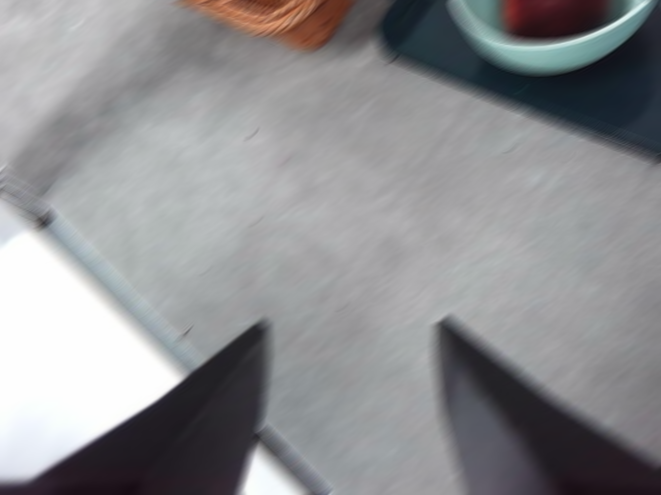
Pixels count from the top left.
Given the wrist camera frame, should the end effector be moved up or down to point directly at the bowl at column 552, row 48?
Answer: up
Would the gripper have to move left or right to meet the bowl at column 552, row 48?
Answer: right
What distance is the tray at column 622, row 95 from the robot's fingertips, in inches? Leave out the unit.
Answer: 10.6
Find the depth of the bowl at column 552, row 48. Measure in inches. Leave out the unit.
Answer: 11.1
